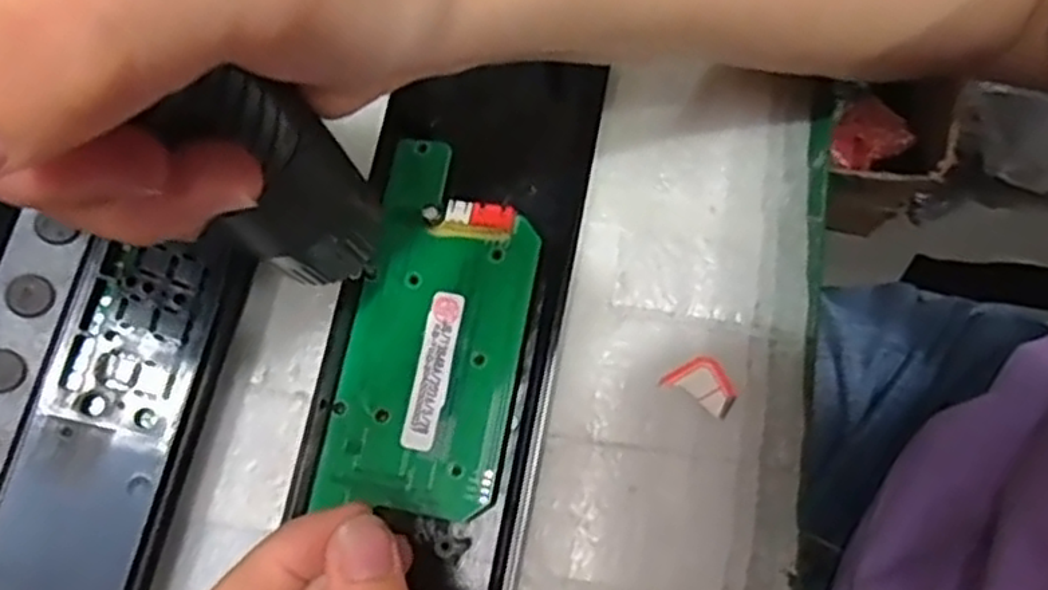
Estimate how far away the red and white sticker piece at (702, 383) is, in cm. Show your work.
Edges: (667, 373), (730, 408)
Actual size: about 2.3 cm
Size in pixels = sqrt((730 - 667)^2 + (408 - 373)^2) = 72 px
Focal length: about 850 px
Distance = focal length * actual size / size in pixels = 850 * 2.3 / 72 = 27.2 cm
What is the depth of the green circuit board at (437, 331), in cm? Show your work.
Edges: (448, 144), (364, 502)
Actual size: about 11.4 cm
Size in pixels = sqrt((448 - 364)^2 + (502 - 144)^2) = 368 px
Distance = focal length * actual size / size in pixels = 850 * 11.4 / 368 = 26.3 cm
